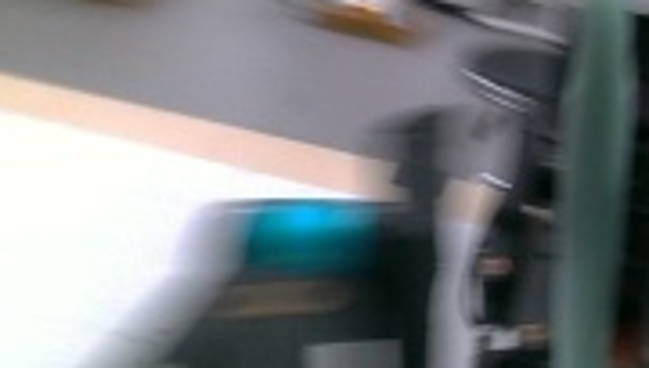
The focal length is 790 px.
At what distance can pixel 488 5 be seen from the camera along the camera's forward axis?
348.5cm

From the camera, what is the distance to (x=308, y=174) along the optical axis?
0.602m

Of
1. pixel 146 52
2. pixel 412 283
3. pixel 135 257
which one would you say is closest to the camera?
pixel 412 283

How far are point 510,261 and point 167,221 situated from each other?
0.364 meters

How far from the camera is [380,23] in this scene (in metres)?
2.979

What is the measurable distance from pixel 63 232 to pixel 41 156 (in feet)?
0.324

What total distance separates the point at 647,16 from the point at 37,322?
354mm

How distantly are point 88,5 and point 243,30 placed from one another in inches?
21.24

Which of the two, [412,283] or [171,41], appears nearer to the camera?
[412,283]

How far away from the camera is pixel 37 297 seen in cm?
45.0

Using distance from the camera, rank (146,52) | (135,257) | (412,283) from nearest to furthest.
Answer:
(412,283) → (135,257) → (146,52)

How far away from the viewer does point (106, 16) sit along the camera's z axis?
291.0cm

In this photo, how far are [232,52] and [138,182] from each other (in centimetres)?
221.0

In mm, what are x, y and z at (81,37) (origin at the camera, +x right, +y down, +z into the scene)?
(-758, -473, 2691)

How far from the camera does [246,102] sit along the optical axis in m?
2.385

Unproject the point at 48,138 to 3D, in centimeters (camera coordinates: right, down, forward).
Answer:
(-19.2, -3.4, 61.0)

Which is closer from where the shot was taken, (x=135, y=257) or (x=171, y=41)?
(x=135, y=257)

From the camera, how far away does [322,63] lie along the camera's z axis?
2.735 m

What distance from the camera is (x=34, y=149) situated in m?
0.594

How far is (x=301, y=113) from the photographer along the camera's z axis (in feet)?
7.725

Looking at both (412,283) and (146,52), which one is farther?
(146,52)

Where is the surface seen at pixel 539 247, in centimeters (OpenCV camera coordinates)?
(5.3, 1.6, 18.9)

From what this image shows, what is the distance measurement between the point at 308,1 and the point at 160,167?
111.93 inches
